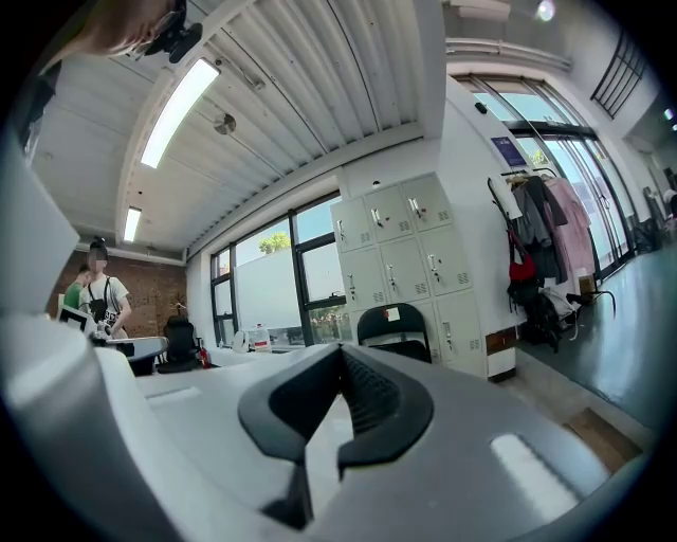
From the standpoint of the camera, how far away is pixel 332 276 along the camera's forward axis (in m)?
2.05

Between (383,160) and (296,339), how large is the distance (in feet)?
8.64

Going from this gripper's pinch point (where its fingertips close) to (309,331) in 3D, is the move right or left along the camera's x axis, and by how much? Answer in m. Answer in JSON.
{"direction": "left", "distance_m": 0.440}

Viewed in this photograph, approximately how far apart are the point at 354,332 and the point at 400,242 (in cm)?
71.1

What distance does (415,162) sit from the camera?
153.2 cm

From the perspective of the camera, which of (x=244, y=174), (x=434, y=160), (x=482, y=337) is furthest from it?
(x=244, y=174)

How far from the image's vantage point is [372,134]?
5.436ft

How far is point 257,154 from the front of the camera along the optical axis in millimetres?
1575

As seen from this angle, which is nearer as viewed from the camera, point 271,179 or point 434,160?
point 434,160

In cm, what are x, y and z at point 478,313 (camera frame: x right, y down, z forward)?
(87.3, 29.5, 82.1)

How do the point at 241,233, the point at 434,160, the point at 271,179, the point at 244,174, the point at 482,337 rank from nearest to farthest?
1. the point at 482,337
2. the point at 434,160
3. the point at 244,174
4. the point at 271,179
5. the point at 241,233

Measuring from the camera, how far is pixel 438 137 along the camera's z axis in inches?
56.17

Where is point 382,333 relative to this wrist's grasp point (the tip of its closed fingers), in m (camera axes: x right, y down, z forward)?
(0.271, 0.383, 0.887)

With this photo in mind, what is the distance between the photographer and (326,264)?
2107 millimetres

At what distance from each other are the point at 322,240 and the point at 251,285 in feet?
5.19

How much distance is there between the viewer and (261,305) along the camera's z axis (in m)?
2.46

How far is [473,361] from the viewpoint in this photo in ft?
2.57

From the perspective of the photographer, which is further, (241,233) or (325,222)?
(241,233)

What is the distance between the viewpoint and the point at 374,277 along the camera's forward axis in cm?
109.7

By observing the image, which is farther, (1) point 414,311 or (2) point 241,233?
(2) point 241,233

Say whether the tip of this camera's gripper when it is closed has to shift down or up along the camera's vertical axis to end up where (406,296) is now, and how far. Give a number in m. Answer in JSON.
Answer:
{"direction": "down", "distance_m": 0.139}

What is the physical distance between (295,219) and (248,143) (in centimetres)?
126.4

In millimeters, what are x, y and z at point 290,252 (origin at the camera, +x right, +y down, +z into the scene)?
(-791, -236, 2362)

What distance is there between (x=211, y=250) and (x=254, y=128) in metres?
2.89

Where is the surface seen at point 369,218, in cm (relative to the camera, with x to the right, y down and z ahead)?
(20.7, -37.2, 116.6)

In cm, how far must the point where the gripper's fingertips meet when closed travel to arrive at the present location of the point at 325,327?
207.9

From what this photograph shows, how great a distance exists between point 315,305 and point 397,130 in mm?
2475
